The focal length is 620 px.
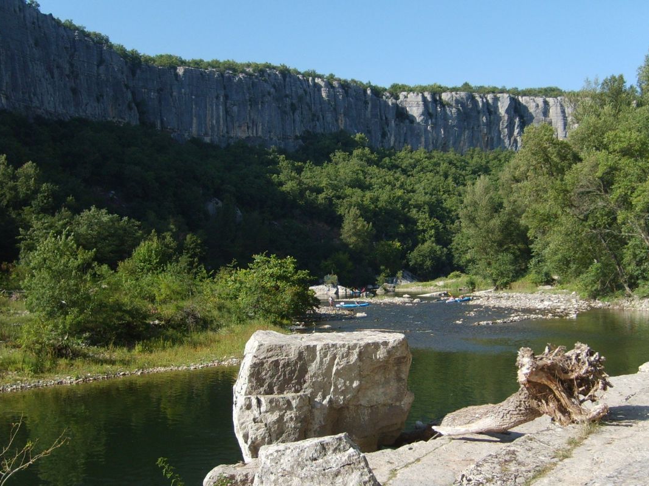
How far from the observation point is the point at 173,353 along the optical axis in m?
22.2

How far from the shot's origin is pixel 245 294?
30108 mm

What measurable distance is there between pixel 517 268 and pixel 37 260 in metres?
43.1

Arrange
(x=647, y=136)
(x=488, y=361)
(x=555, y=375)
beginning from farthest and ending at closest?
(x=647, y=136)
(x=488, y=361)
(x=555, y=375)

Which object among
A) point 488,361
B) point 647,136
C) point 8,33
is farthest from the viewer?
point 8,33

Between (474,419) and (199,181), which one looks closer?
(474,419)

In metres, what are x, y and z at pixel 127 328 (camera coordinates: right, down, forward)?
(-7.42, 3.24, 23.44)

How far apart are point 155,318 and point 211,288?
19.3ft

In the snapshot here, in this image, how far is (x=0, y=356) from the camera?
19.7m

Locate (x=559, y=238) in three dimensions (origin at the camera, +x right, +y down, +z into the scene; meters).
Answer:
(14.70, -0.28, 38.59)

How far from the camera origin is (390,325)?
31.4 metres

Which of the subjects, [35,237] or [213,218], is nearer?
[35,237]

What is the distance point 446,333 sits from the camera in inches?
1099

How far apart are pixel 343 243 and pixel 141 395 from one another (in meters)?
62.4

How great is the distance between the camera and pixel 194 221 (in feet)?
220

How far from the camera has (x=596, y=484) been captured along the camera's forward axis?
232 inches

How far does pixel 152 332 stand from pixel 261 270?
868 cm

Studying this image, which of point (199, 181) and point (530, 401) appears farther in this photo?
point (199, 181)

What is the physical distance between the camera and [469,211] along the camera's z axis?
6084 cm

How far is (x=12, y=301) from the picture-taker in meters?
26.7

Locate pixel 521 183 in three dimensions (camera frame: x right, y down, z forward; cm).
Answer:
(1475, -444, 4627)

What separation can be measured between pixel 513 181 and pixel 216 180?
3619 cm

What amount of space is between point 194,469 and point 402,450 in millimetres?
4010
